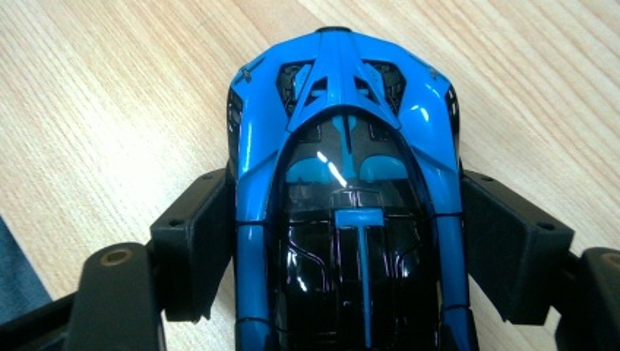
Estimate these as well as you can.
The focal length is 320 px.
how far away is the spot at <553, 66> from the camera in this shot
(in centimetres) about 12.3 cm
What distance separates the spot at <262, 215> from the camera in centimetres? about 7.6 cm
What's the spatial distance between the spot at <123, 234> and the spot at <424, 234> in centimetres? about 9.8 cm
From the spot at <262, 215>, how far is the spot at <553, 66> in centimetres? about 12.7 cm
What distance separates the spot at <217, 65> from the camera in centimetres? about 12.3 cm
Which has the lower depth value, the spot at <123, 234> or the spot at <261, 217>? the spot at <261, 217>
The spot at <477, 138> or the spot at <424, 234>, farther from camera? the spot at <477, 138>
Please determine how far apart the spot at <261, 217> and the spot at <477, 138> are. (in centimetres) about 8.8 cm
